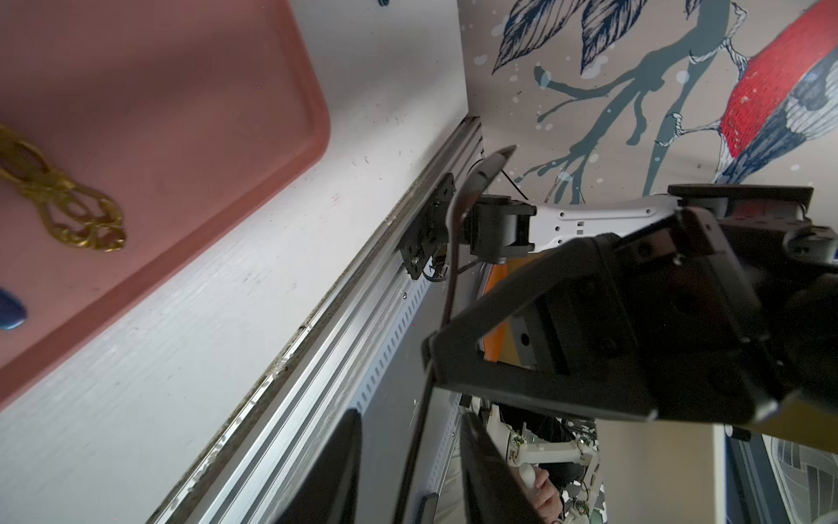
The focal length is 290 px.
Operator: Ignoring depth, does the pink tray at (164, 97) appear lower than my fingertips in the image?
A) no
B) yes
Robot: A) no
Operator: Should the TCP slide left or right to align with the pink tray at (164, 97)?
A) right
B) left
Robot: B) left
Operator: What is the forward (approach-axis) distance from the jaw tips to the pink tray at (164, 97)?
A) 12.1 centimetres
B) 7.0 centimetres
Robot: A) 12.1 centimetres
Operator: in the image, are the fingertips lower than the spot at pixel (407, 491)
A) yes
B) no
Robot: B) no
